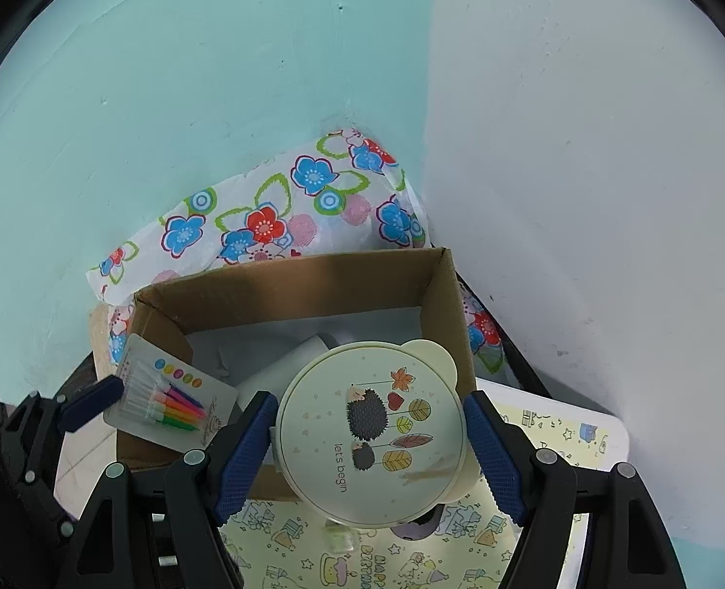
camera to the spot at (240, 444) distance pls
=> 76 millimetres.
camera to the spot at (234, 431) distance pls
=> 83 millimetres.
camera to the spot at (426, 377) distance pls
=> 106 millimetres.
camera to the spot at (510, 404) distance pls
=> 260 millimetres.
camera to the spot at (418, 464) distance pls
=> 92 millimetres.
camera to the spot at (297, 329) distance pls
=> 359 millimetres.
